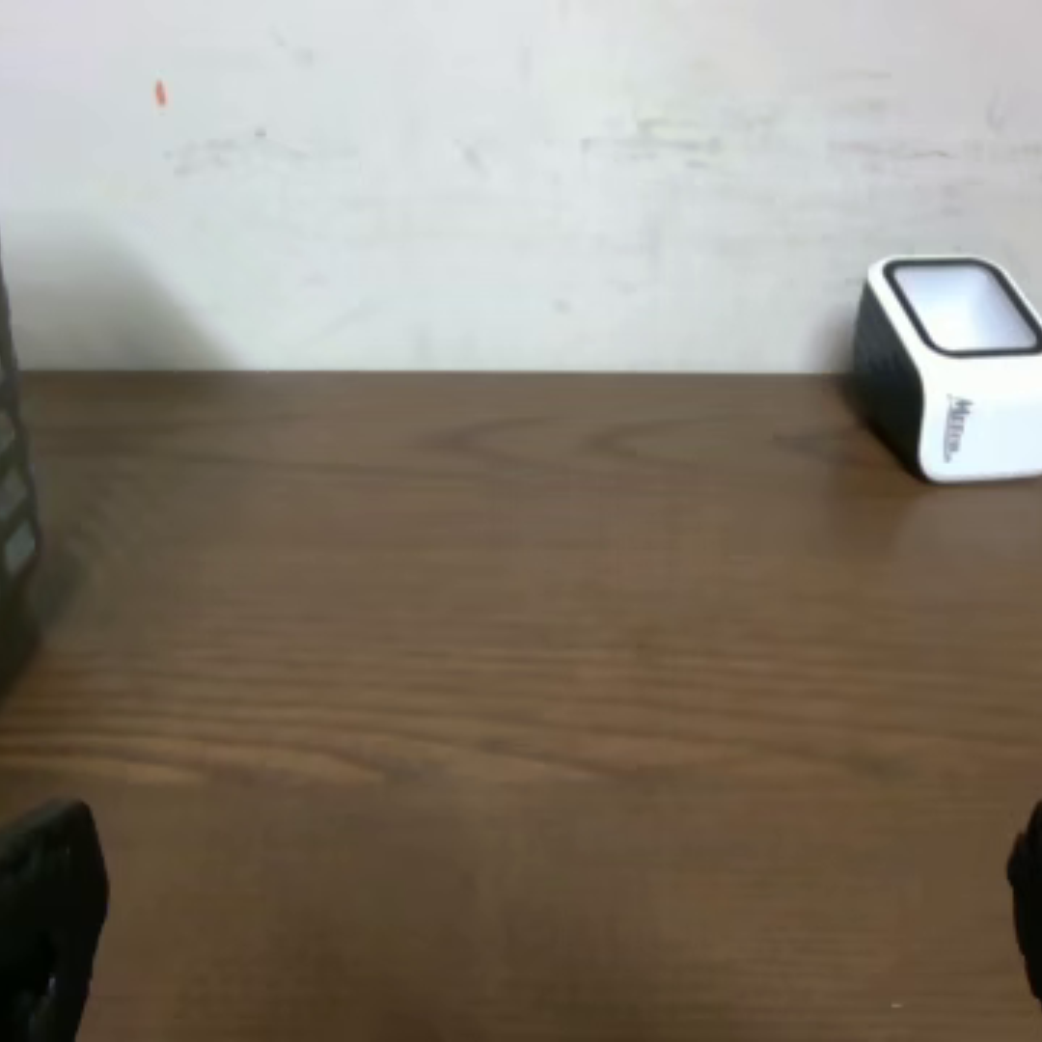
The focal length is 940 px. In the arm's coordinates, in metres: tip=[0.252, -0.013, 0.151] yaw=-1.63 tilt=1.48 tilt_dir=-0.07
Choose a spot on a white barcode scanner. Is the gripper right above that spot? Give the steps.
White barcode scanner: at (965, 374)
Going straight down, the gripper lands: below the picture
Offset right in the picture ≈ 0.214 m
Offset up in the picture ≈ 0.380 m
Picture right, in the arm's axes = (cos(yaw), sin(yaw)) = (cos(-1.63), sin(-1.63)) = (-0.059, -0.998)
Picture up, in the arm's axes = (-sin(yaw), cos(yaw)) = (0.998, -0.059)
Move = offset right * picture right + offset up * picture up = 0.214 * (-0.059, -0.998) + 0.380 * (0.998, -0.059) = (0.367, -0.236) m
New position = tip + move = (0.252, -0.013) + (0.367, -0.236) = (0.619, -0.249) m
Distance to move = sqrt(0.367^2 + (-0.236)^2) = 0.436 m
Lined up (within 0.02 m)? 0.436 >= 0.02, so no
